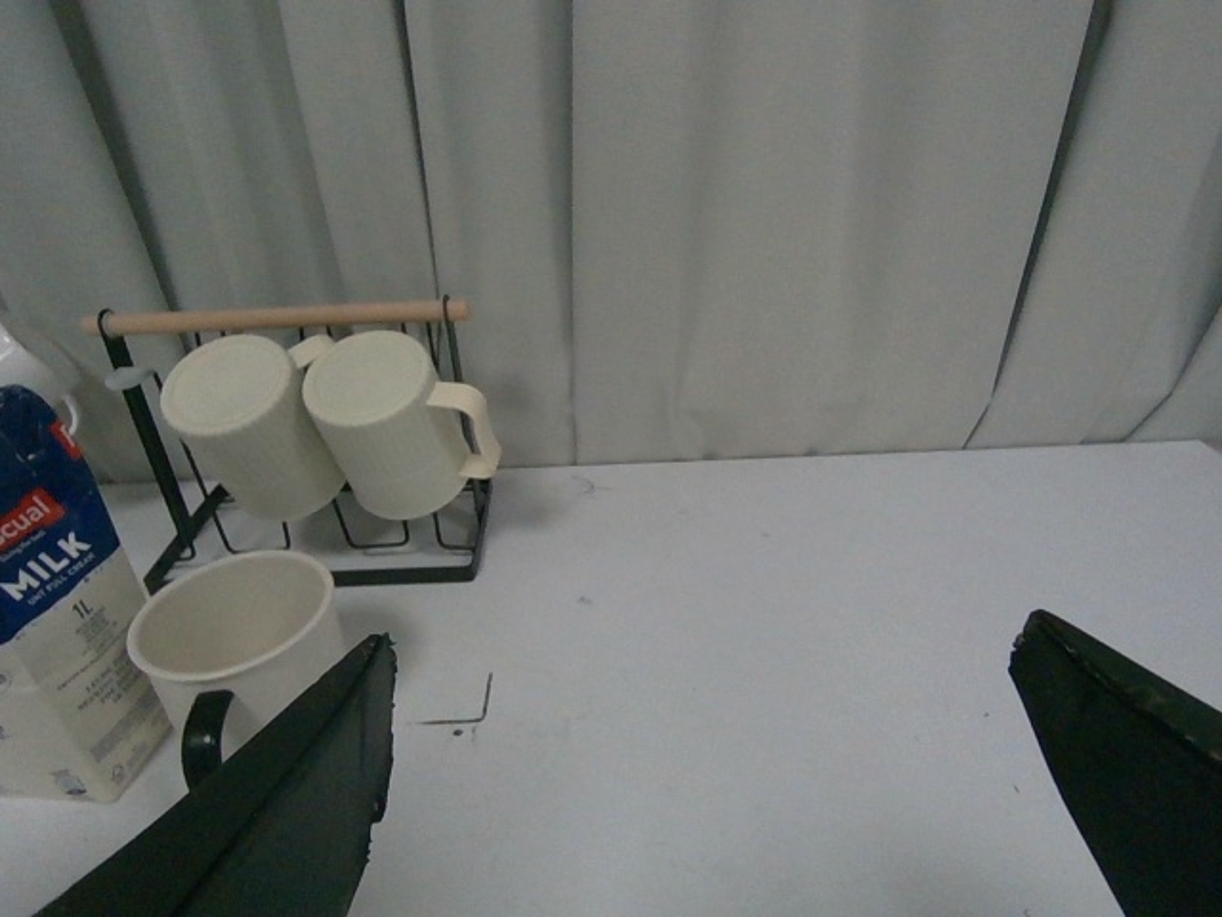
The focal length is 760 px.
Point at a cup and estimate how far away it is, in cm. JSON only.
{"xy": [384, 411], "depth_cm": 42.3}
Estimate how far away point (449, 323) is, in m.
0.493
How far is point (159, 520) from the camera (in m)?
0.595
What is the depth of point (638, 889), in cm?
33.3
